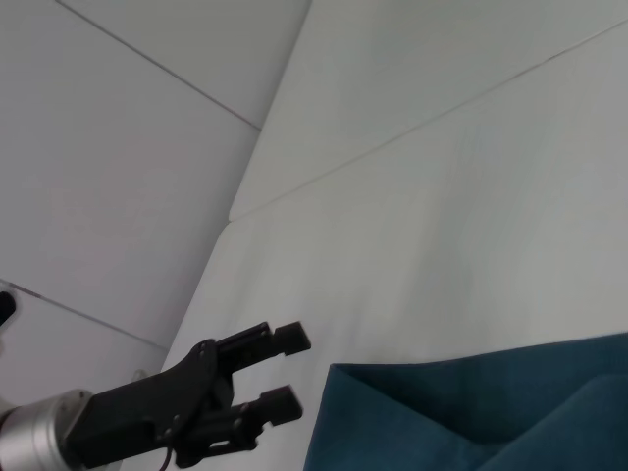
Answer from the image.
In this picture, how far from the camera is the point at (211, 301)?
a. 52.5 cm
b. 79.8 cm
b. 79.8 cm
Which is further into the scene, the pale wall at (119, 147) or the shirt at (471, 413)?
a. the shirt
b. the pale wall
b. the pale wall
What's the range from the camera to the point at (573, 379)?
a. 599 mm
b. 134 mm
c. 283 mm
c. 283 mm
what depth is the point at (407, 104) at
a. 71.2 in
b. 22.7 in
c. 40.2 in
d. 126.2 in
b. 22.7 in
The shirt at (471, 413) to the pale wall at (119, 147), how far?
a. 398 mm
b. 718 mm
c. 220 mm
b. 718 mm
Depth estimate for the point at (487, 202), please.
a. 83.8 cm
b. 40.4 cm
b. 40.4 cm
